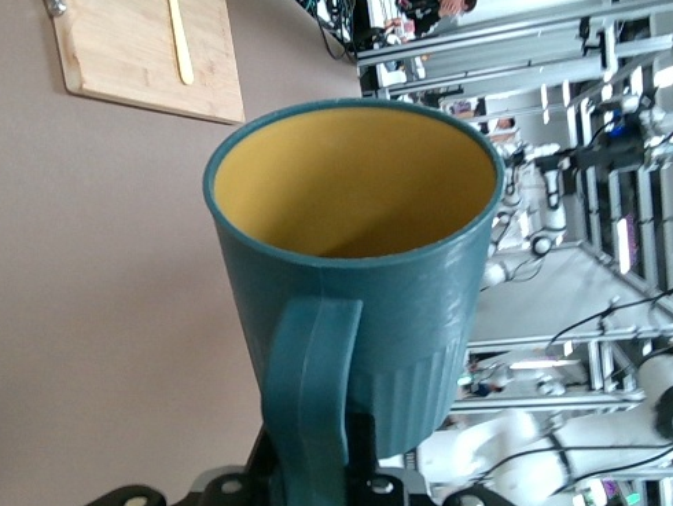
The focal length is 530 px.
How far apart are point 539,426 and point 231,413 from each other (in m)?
0.718

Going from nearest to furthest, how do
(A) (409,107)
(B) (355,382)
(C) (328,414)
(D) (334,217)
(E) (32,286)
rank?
(C) (328,414), (B) (355,382), (A) (409,107), (D) (334,217), (E) (32,286)

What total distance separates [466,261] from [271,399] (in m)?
0.054

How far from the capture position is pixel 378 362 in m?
0.133

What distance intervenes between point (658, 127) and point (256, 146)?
41.04 inches

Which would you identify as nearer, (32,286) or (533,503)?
(32,286)

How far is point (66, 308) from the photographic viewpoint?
42.9 cm

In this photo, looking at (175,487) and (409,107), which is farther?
(175,487)

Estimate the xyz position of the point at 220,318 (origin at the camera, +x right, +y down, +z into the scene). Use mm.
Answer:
(-144, 81, 670)

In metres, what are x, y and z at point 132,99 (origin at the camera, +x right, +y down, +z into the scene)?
(-0.198, -0.149, 0.518)

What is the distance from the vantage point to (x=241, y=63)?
32.56 inches

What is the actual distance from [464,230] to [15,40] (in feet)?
1.396

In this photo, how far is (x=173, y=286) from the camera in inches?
22.79

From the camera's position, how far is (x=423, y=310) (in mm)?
126

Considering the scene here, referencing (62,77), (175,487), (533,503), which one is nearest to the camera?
(62,77)

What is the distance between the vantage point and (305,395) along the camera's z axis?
10.9 centimetres

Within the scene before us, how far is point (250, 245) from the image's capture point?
4.74 inches

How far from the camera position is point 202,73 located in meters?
0.658

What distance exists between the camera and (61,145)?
440mm

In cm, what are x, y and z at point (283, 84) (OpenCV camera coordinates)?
(-10.1, -32.2, 101.5)

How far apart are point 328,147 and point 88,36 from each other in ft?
1.279

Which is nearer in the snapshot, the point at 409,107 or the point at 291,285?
the point at 291,285

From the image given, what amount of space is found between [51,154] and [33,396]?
7.36 inches
